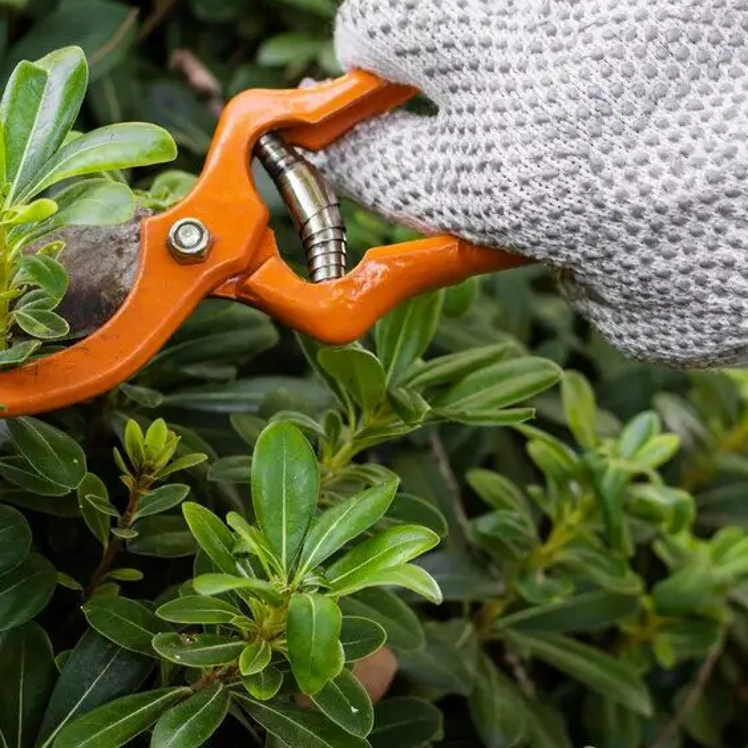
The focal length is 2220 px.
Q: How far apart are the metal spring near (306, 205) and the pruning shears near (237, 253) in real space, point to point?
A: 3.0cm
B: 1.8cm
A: A
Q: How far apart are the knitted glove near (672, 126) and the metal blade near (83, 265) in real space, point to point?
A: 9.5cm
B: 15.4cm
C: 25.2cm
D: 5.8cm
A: B
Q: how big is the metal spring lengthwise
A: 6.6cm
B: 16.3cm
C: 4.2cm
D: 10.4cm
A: C
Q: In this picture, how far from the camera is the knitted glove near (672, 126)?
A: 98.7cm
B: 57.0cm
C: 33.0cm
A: B
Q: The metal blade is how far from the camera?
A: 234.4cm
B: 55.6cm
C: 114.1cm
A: B
